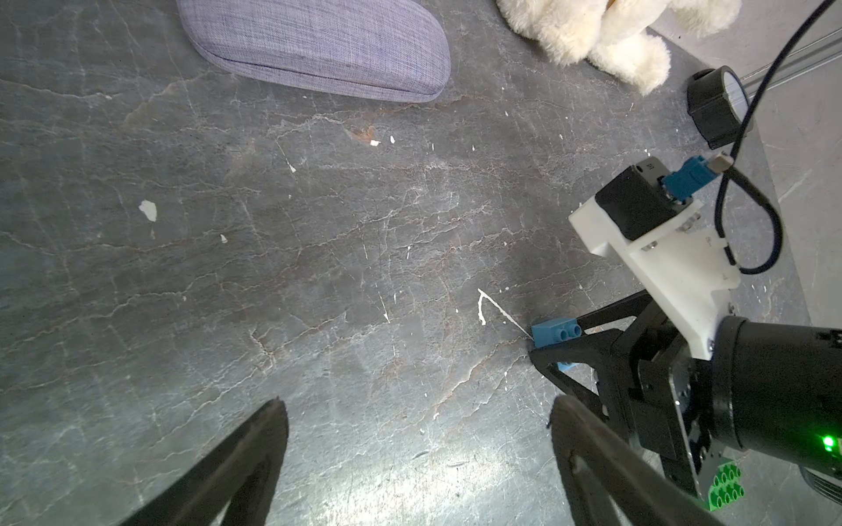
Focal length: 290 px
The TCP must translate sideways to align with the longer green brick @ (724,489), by eleven inches right.
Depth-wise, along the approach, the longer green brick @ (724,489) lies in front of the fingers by four inches.
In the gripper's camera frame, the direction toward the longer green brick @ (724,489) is down.
